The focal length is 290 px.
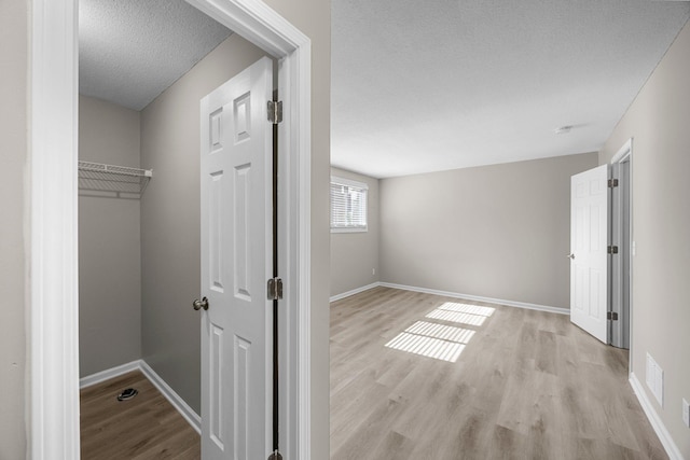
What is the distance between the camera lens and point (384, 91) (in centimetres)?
238

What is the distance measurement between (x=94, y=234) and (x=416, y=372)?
3.04 meters

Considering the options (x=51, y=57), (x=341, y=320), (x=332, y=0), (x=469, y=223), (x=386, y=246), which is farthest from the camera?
(x=386, y=246)

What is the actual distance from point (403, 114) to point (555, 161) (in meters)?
3.18

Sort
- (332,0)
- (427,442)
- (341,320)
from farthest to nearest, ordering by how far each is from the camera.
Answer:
(341,320)
(427,442)
(332,0)

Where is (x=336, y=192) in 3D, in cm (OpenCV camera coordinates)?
(-15, -68, 525)

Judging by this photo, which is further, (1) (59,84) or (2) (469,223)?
(2) (469,223)

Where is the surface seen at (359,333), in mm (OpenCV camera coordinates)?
(183, 1300, 3633)

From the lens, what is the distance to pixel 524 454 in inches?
67.3

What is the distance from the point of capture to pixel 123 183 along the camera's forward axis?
252 cm

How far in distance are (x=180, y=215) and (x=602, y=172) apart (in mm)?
4276

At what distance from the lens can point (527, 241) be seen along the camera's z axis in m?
4.77

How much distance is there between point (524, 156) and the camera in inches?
177

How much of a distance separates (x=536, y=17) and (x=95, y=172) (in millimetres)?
3281

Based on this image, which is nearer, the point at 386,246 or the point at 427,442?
the point at 427,442

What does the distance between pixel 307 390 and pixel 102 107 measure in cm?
284

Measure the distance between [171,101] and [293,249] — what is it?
179 cm

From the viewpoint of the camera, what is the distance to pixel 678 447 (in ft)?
5.28

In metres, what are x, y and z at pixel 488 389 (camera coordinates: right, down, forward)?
(1.18, 1.31, 2.37)

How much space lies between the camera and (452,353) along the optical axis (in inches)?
120

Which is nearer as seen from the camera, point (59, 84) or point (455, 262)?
point (59, 84)

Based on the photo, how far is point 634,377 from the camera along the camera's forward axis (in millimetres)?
2377

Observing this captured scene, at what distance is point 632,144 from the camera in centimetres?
248
